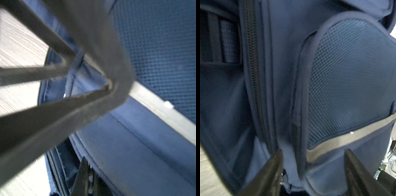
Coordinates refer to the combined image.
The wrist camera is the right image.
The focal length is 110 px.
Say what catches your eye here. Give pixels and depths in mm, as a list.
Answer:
- bag (347, 76): 91 mm

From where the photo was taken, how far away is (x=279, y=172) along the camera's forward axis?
0.078 m

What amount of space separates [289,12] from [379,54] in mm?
96

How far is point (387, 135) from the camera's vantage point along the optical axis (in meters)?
0.190

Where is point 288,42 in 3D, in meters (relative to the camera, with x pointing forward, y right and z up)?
(0.076, -0.006, 0.036)

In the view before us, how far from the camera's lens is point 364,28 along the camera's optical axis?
0.259 ft

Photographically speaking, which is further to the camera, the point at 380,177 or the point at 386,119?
the point at 380,177

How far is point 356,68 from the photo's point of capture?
0.305ft

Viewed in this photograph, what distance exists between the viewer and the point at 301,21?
7.4 cm

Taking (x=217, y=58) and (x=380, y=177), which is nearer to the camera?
(x=217, y=58)

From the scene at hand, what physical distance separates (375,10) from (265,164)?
146 mm

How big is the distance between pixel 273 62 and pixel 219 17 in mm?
49

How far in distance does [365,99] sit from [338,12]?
8.6cm

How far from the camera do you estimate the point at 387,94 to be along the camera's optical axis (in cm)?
14.5

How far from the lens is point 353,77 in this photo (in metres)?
0.095

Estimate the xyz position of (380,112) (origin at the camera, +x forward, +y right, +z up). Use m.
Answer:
(0.145, 0.119, -0.020)

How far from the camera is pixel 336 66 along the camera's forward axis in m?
0.082

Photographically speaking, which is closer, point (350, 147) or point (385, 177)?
point (350, 147)
